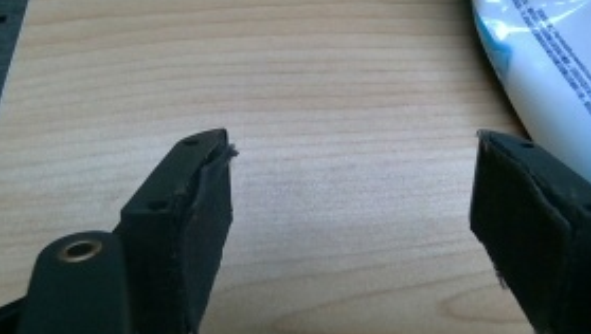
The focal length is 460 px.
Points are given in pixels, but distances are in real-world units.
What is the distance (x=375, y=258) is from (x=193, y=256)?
8.0 centimetres

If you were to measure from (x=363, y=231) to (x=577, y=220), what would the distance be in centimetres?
8.2

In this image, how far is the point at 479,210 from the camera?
100mm

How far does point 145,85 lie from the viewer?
166 mm

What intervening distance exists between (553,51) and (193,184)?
0.136m

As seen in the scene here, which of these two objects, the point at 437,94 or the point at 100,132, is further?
the point at 437,94

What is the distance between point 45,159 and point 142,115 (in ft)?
0.109

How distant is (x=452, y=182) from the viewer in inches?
6.27

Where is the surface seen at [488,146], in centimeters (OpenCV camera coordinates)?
(4.0, -0.4, 9.4)

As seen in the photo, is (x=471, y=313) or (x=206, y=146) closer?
(x=206, y=146)

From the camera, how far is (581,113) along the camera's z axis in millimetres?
142

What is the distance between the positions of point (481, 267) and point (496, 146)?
0.067 m

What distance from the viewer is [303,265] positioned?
0.142 m

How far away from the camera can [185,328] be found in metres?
0.075

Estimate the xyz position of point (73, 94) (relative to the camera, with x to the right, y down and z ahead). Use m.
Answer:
(-0.078, -0.026, 0.161)

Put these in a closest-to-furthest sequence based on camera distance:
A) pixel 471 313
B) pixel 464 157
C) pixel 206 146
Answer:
pixel 206 146
pixel 471 313
pixel 464 157

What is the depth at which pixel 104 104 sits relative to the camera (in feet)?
0.527

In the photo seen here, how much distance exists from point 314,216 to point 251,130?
0.125 feet

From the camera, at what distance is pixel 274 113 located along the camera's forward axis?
165 mm

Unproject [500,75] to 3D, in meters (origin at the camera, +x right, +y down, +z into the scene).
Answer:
(0.076, -0.034, 0.166)

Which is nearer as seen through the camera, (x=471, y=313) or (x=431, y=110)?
(x=471, y=313)

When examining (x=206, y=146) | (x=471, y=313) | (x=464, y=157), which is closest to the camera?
(x=206, y=146)

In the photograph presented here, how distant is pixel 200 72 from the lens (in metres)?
0.170
